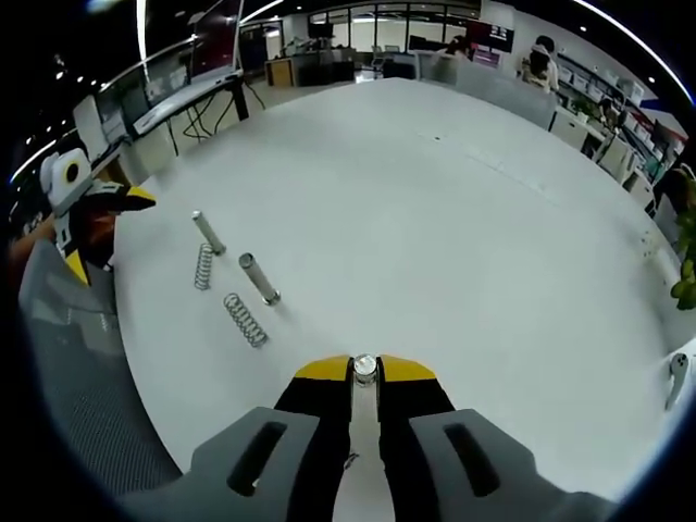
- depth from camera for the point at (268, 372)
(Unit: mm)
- It's 150 millimeters away.
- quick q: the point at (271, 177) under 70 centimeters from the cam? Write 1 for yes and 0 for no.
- 1
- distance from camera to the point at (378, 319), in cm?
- I'd estimate 17.6 centimeters.
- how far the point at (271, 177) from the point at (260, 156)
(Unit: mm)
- It comes to 92 millimeters.
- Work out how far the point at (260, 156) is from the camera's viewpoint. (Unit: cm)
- Maybe 35.2 centimeters.
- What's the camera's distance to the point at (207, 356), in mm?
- Close to 154 millimeters.
